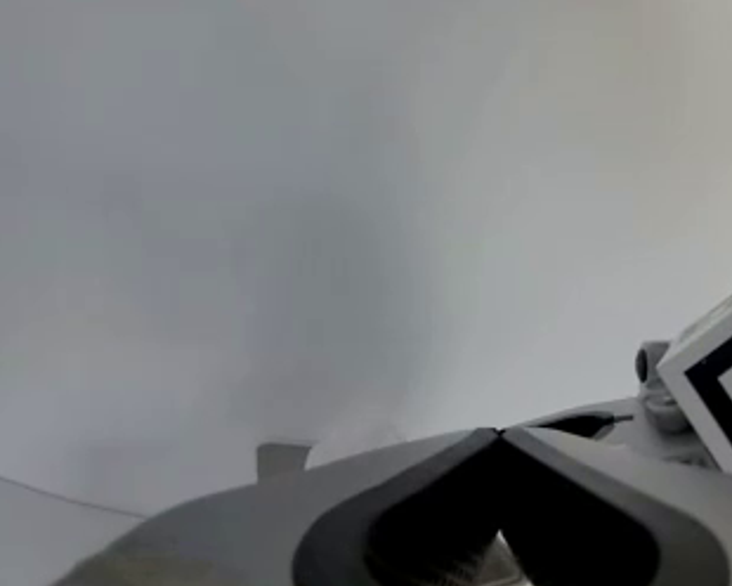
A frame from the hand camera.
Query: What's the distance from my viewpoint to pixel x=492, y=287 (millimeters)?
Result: Around 249mm
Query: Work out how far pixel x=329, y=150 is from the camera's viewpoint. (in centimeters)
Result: Around 19.6cm
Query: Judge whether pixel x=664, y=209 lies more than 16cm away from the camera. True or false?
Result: True
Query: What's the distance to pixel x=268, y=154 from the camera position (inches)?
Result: Around 7.4in
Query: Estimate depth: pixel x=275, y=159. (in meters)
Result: Around 0.191m
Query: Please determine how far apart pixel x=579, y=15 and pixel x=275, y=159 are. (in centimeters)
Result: Around 26.9cm
